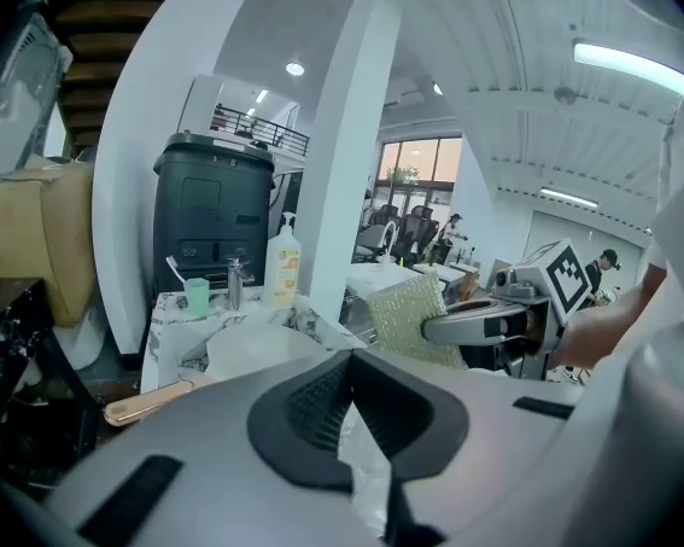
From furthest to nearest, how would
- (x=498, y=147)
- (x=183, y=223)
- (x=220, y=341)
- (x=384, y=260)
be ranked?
(x=498, y=147) → (x=384, y=260) → (x=183, y=223) → (x=220, y=341)

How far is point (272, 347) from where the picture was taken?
544 millimetres

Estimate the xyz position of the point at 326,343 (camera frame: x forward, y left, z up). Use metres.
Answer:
(0.511, 0.045, -0.202)

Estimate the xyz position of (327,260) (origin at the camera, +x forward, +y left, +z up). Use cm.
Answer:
(78.6, 6.3, 5.7)

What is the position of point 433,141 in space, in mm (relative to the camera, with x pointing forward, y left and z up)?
(5079, -3207, 4583)

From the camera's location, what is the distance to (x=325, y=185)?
0.672 metres

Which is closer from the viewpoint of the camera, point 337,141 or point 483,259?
point 337,141

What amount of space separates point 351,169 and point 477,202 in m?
5.435

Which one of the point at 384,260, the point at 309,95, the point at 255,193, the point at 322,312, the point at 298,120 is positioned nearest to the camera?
the point at 322,312

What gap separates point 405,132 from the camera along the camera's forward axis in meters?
5.263

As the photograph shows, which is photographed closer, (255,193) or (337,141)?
(337,141)

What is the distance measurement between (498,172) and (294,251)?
452.7 cm

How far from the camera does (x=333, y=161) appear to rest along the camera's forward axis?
24.77 inches

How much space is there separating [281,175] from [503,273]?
1.384 meters

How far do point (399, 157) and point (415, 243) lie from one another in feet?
18.050

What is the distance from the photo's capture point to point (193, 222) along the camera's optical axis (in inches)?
25.12

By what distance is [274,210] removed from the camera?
1263 millimetres

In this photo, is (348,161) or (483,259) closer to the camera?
(348,161)

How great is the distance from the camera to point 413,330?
0.623 ft

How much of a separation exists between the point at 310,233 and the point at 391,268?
31.93 inches

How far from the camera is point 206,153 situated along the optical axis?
22.46 inches

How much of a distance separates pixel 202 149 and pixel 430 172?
673.3cm

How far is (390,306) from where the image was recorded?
20.2 centimetres
